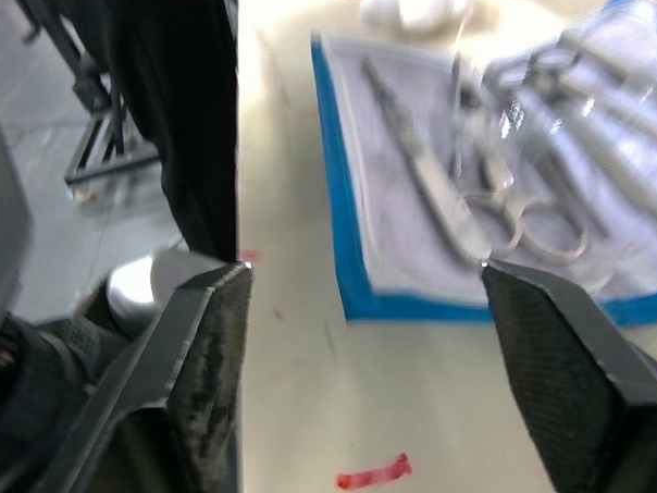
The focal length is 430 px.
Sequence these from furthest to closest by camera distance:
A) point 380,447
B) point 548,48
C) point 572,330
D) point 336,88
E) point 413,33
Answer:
point 413,33, point 548,48, point 336,88, point 380,447, point 572,330

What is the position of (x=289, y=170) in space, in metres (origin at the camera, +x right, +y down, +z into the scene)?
(-0.018, -0.036, 0.201)

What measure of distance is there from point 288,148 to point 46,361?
0.511 ft

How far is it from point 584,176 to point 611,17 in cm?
12.8

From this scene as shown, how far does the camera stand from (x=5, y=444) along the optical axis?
17.8cm

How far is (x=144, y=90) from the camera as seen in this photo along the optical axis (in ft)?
1.963

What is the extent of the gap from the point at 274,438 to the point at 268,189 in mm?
111

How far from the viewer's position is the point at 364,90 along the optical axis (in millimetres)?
181

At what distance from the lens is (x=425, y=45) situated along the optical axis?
10.49 inches

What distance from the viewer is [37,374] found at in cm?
19.0

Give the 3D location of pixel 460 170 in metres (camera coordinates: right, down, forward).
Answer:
(0.052, -0.030, 0.167)

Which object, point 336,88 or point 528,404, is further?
point 336,88

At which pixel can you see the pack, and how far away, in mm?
(412, 206), 146 mm

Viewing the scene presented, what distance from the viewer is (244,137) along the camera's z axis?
0.761ft

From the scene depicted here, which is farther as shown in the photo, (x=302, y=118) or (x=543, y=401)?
(x=302, y=118)

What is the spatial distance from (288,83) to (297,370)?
19.9cm

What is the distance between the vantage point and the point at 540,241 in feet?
0.467

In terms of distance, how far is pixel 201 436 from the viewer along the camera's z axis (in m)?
0.064
